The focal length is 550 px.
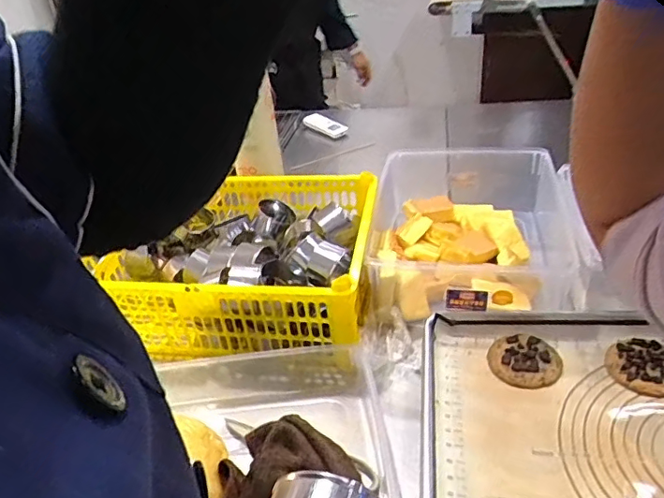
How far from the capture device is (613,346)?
72.1 centimetres

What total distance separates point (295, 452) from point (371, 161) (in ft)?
3.225

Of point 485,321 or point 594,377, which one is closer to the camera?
point 594,377

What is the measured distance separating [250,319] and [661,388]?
51.4 centimetres

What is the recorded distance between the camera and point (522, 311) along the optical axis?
76.7cm

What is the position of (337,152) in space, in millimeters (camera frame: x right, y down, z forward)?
(14, -257, 1451)

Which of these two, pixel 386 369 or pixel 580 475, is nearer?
pixel 580 475

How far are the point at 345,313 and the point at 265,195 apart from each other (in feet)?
1.138

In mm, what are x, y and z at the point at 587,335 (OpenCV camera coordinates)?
(341, 116, 745)

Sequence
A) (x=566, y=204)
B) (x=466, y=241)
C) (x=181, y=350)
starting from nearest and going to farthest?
(x=181, y=350)
(x=466, y=241)
(x=566, y=204)

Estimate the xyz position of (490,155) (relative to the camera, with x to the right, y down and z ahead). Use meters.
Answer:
(0.302, -0.178, 1.058)

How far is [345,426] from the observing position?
698 mm

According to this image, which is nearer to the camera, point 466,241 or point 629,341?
point 629,341

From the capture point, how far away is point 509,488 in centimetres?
58.0

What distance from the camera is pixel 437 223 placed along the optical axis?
3.307 ft

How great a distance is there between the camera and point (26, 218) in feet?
0.538

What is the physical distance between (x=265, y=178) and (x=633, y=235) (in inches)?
27.75

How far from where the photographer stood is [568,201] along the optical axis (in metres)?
1.017

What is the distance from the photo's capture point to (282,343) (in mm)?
761

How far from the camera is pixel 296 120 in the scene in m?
1.464

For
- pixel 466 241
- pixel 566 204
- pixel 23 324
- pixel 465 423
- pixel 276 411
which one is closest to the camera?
pixel 23 324

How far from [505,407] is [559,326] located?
159 mm

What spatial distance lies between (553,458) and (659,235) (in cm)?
38.6
